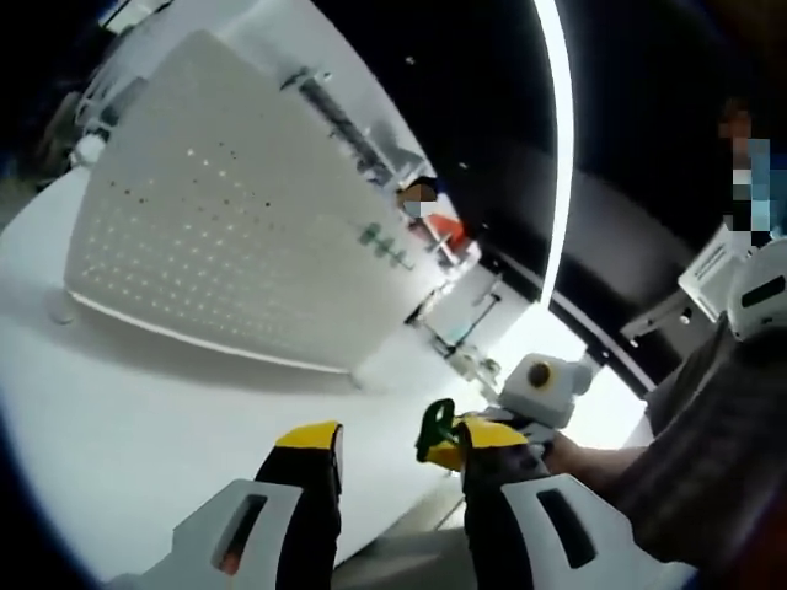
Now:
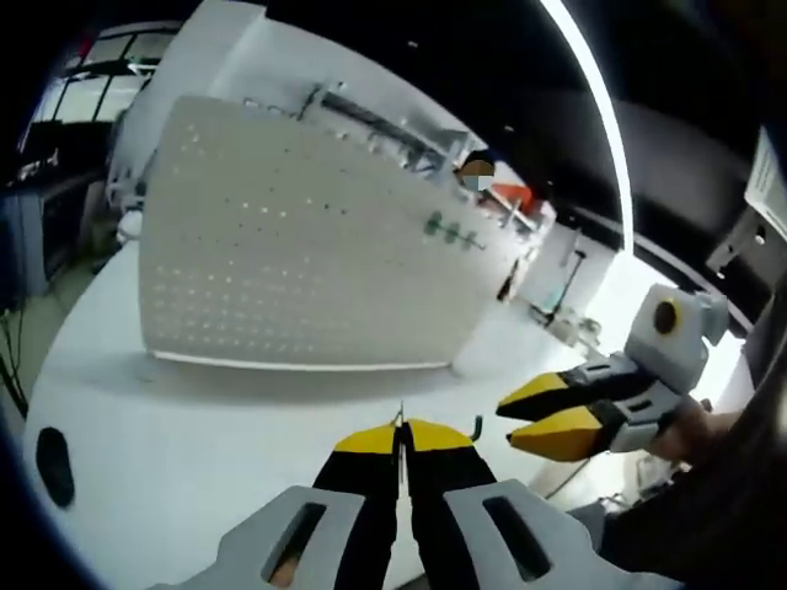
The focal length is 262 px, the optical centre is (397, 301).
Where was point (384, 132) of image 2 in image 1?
[345, 134]
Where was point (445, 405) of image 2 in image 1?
[343, 411]
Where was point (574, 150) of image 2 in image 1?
[519, 202]
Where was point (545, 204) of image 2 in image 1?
[473, 244]
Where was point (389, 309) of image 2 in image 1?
[306, 305]
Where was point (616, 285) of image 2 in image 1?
[524, 334]
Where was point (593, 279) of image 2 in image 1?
[502, 323]
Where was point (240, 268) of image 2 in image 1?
[180, 225]
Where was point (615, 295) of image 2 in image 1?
[521, 342]
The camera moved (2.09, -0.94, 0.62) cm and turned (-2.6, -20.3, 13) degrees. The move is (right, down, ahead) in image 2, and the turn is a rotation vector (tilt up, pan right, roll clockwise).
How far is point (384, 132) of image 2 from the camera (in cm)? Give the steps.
In image 1: (345, 134)
Lens distortion: too large to triangulate
Depth by eye ~ 243.3 cm
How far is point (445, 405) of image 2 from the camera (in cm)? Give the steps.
In image 1: (343, 411)
Lens distortion: too large to triangulate
Depth by eye ~ 52.3 cm
